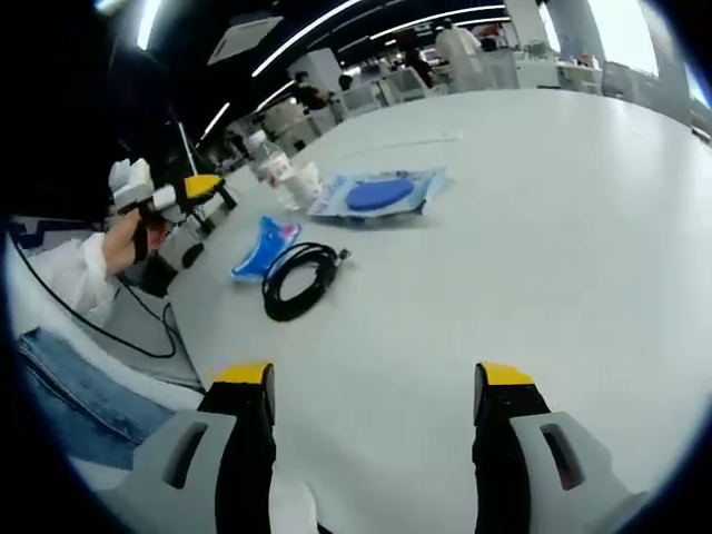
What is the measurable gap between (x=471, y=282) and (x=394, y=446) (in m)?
0.145

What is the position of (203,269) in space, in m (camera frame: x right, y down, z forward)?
(-0.425, 0.025, 0.499)

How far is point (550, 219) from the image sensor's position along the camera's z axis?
19.0 centimetres

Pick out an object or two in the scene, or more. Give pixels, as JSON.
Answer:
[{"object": "cable", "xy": [300, 279]}]

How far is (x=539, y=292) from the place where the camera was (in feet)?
0.498

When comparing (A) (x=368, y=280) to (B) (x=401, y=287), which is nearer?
(B) (x=401, y=287)

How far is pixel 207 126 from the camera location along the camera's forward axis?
374.4 centimetres

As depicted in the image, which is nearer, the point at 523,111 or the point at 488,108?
the point at 523,111

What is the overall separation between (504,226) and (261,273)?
1.063ft

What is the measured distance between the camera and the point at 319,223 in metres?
0.372

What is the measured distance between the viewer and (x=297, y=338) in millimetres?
223

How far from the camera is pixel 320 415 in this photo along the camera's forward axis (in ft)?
0.511

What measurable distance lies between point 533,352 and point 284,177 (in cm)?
42.6

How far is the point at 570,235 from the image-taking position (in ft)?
0.547

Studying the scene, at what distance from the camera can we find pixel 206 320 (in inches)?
12.76

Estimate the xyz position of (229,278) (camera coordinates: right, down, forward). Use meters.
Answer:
(-0.257, 0.035, 0.384)

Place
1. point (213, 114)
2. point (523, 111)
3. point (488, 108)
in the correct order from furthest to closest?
point (213, 114)
point (488, 108)
point (523, 111)
